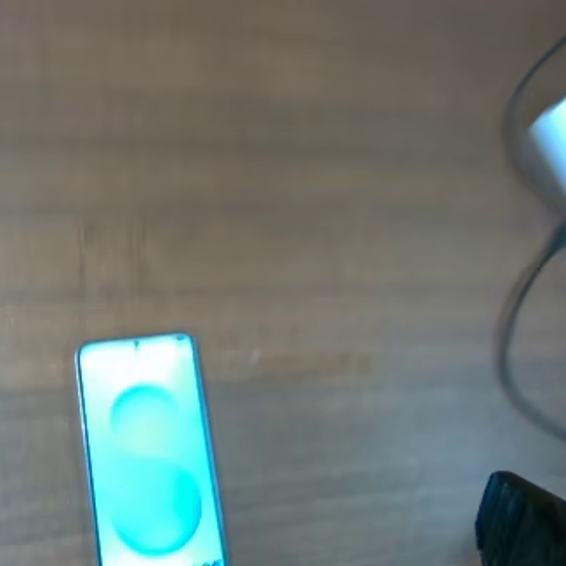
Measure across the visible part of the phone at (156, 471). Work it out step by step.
Real span ~ 7.0 cm
Endpoints: (89, 480), (212, 465)
Span in pixels = sqrt((212 - 89)**2 + (480 - 465)**2) = 124 px
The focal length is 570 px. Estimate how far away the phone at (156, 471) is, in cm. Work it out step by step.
Depth = focal length * real span / span in pixels = 570 * 7.0 / 124 = 32.2 cm
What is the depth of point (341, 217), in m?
0.398
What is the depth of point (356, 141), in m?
0.418
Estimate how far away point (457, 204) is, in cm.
42.8
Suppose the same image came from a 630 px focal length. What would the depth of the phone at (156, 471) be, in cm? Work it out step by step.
Depth = focal length * real span / span in pixels = 630 * 7.0 / 124 = 35.6 cm
